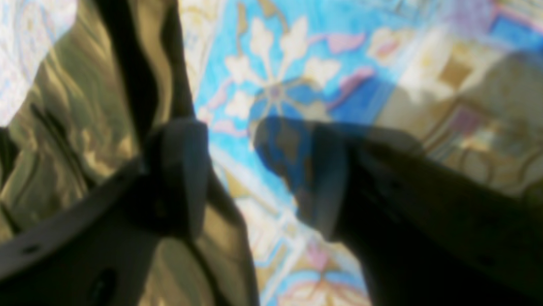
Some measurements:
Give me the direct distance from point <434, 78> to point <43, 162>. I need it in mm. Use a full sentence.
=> From point <434, 78> to point <43, 162> it is 299 mm.
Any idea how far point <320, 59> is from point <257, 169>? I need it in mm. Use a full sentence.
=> distance from point <320, 59> to point <257, 169> is roughly 58 mm
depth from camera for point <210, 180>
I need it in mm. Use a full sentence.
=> Measured from the camera, point <210, 180> is 156 mm away.
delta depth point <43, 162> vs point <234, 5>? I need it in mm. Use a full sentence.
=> Point <43, 162> is farther from the camera than point <234, 5> by 111 mm.
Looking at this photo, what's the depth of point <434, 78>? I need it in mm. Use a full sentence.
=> From the lens, point <434, 78> is about 96 mm away.
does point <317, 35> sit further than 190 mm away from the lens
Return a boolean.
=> False
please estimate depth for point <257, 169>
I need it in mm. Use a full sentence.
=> Along the camera's viewing axis, point <257, 169> is 139 mm out.
